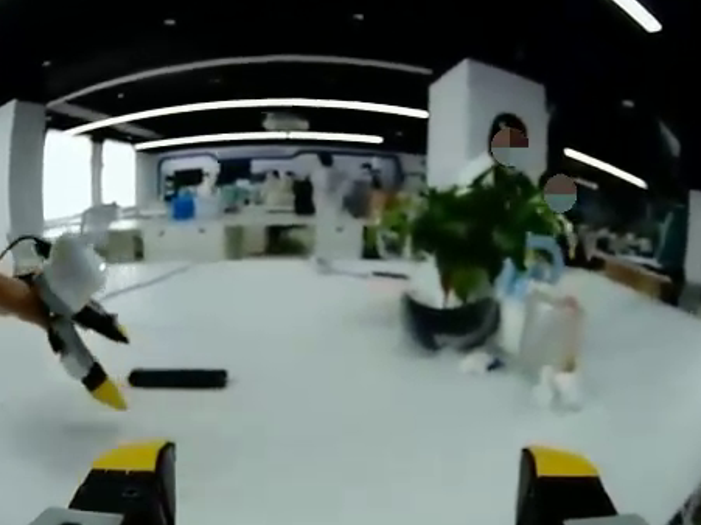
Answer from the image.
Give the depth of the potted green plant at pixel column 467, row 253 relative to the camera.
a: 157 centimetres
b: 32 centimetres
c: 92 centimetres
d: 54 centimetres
d
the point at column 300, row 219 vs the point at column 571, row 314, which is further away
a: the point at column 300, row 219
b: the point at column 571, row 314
a
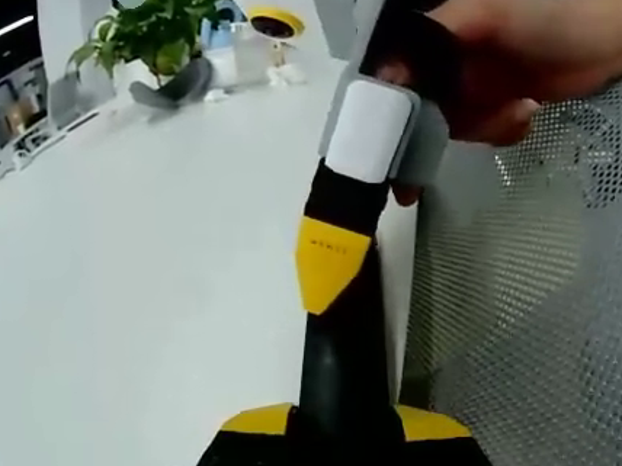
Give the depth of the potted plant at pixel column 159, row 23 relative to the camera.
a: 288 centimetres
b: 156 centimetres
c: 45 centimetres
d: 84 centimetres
c
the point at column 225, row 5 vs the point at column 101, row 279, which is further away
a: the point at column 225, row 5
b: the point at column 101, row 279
a
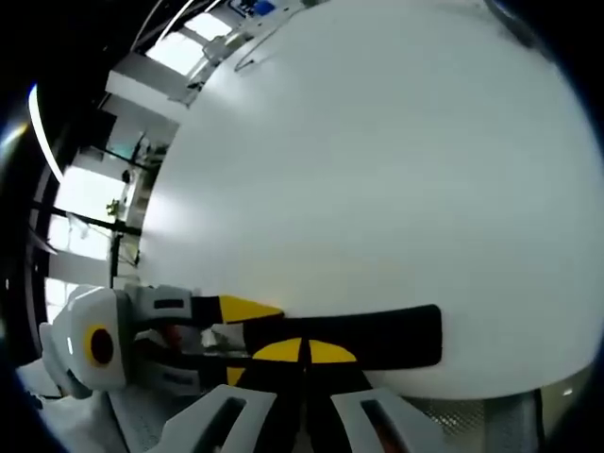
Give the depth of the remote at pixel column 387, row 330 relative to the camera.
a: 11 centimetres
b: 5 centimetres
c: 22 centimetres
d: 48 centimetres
a
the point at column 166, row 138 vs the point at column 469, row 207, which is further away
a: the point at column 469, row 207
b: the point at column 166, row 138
b
